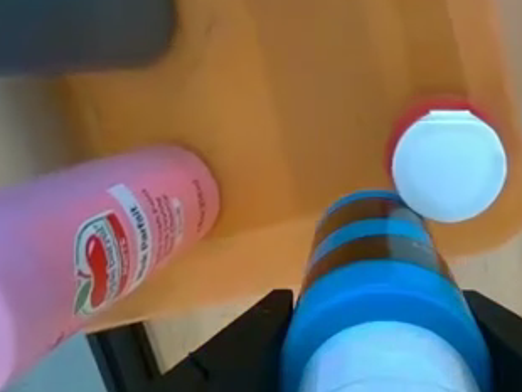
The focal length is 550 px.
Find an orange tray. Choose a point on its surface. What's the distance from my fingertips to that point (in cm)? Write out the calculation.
Where the fingertips would meet: pixel (370, 314), depth ~ 11.0 cm
Orange tray: pixel (339, 27), depth ~ 22.3 cm
Forward = object depth - fingertip depth = 22.3 - 11.0 = 11.3 cm
Right of the fingertips ~ -0.2 cm
Down from the fingertips ~ -9.8 cm
Total distance = sqrt(forward**2 + right**2 + down**2) = sqrt(11.3**2 + (-0.2)**2 + (-9.8)**2) = 15.0 cm
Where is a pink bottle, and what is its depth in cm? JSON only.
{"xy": [2, 266], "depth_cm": 12.6}
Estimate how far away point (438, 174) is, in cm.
13.2
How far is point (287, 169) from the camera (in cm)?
24.4
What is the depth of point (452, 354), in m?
0.077
